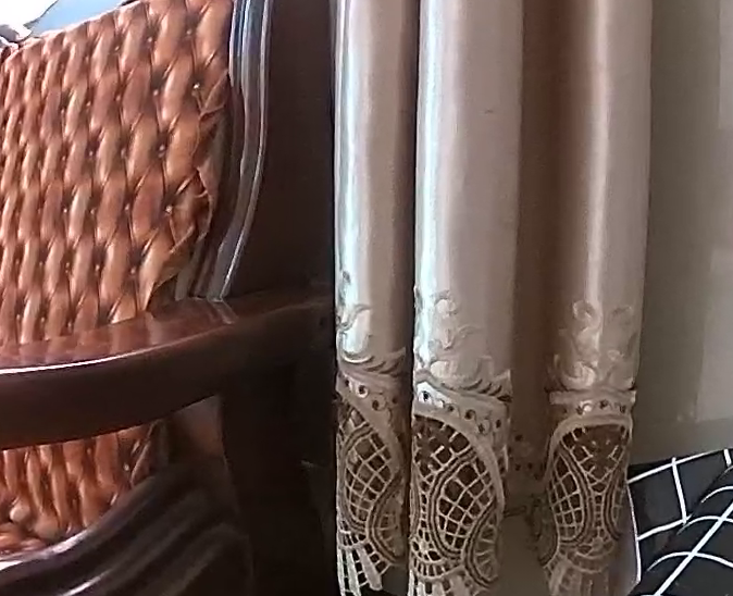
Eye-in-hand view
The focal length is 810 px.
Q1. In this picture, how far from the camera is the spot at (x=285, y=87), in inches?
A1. Maybe 23.6 inches.

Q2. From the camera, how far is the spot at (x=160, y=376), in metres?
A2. Close to 0.485 metres.

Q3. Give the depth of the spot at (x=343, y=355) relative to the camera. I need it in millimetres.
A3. I'd estimate 524 millimetres.

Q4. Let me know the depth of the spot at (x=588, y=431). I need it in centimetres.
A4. The depth is 52.2 centimetres.

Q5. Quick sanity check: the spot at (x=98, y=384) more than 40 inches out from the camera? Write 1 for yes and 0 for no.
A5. 0

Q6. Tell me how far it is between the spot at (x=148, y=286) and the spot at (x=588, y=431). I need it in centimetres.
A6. Approximately 34.4 centimetres.

